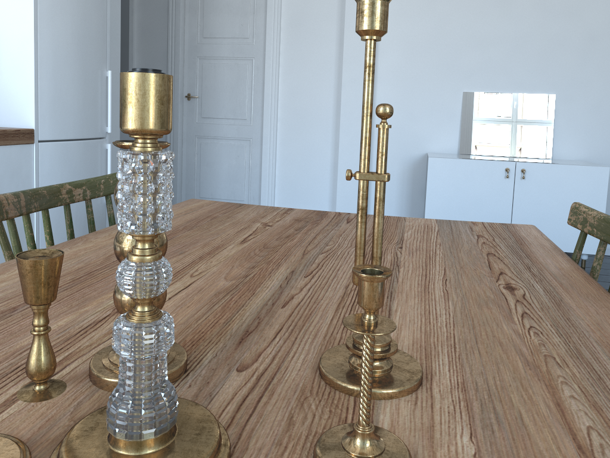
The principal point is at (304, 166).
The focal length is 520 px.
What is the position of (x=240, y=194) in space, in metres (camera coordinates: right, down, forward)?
(-0.58, 0.25, 4.79)

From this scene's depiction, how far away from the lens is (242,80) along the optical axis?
185 inches

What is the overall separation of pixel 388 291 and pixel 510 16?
3.85 m

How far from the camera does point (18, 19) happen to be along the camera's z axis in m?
2.51

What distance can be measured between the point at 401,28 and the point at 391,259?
3.58 metres

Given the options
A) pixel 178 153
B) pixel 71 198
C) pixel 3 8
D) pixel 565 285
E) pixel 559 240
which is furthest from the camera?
pixel 178 153

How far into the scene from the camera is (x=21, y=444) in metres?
0.42

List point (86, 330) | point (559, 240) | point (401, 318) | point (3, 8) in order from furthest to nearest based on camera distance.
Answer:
point (559, 240) > point (3, 8) > point (401, 318) > point (86, 330)

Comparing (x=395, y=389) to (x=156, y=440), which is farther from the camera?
(x=395, y=389)

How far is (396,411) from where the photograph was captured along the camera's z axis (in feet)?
1.65

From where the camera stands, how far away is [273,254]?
1.05 metres

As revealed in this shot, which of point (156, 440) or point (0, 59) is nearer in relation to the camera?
point (156, 440)

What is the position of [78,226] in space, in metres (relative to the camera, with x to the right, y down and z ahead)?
(-1.24, 0.33, 2.87)

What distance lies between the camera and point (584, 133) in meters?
4.09

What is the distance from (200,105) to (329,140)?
4.10ft

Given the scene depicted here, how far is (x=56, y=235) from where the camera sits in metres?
2.72

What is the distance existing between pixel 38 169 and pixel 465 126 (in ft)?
10.2

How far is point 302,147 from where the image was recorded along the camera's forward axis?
4575 millimetres

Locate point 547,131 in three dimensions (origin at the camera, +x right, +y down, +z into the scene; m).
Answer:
(1.90, -0.27, 4.11)

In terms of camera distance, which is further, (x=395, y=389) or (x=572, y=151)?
(x=572, y=151)

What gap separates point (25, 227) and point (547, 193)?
343cm

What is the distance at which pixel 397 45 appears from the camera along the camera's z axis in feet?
14.2

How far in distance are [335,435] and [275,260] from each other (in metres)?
0.58
